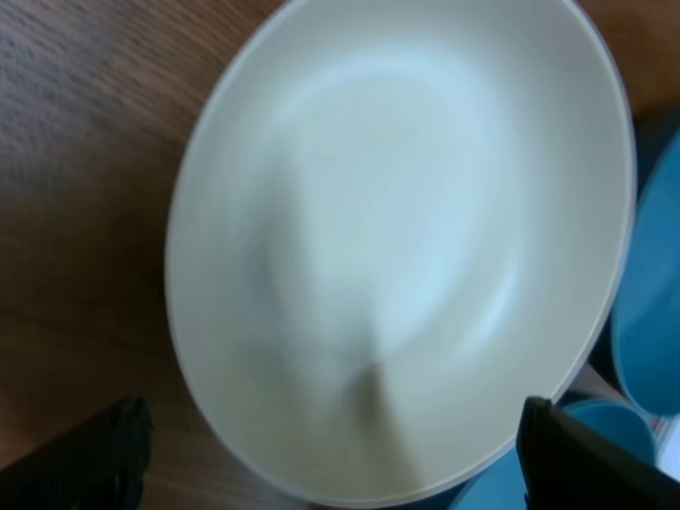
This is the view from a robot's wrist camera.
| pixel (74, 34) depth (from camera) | 14.3cm. |
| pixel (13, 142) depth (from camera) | 14.1cm. |
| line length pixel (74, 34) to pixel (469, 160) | 16.7cm. |
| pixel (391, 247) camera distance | 21.4cm. |
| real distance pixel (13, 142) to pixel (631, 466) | 17.4cm. |
